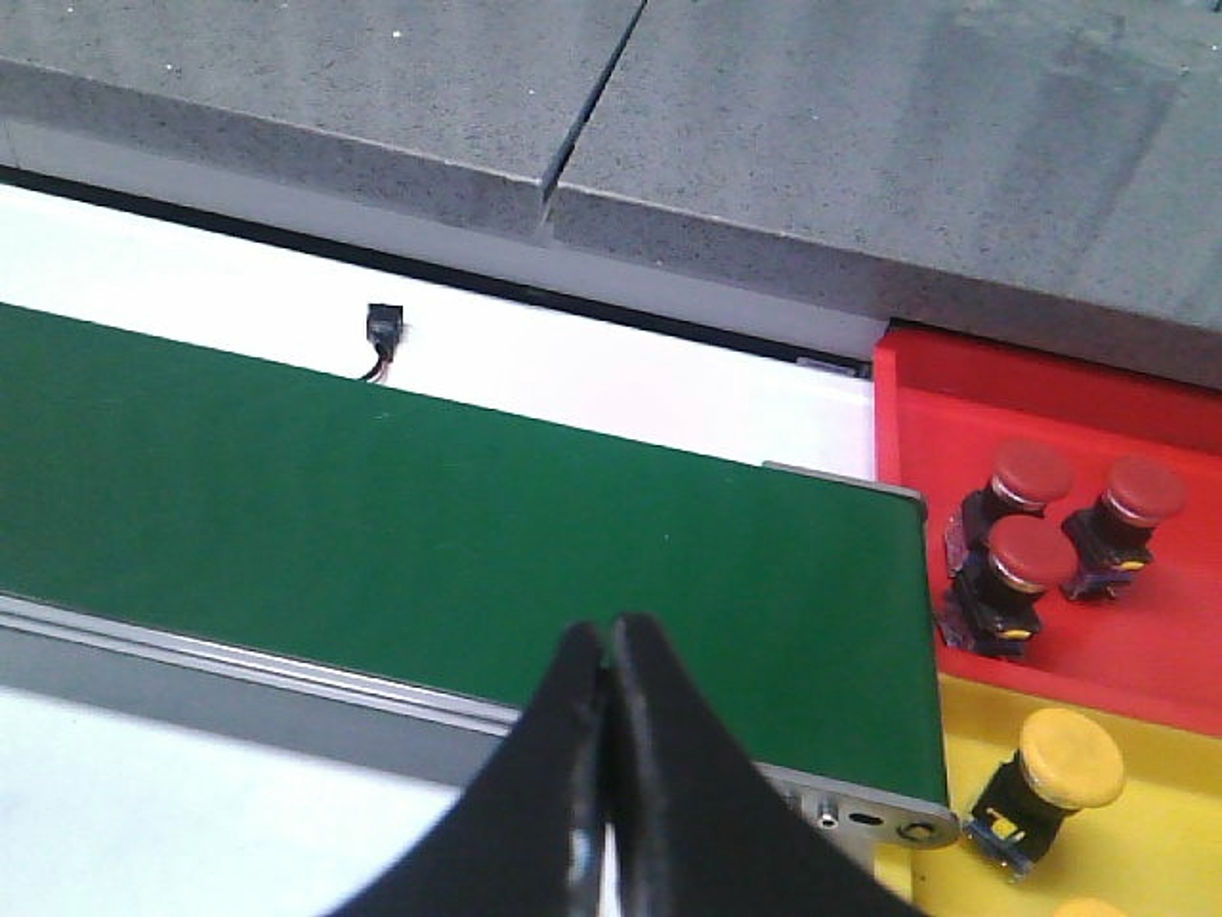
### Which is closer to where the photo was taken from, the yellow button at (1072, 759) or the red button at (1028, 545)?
the yellow button

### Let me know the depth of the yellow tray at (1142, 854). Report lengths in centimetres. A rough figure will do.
40 cm

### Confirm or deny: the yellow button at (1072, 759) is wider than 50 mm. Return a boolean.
false

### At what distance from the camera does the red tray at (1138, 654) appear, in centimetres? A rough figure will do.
48 cm

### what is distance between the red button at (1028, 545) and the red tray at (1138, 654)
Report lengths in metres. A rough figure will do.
0.12 m

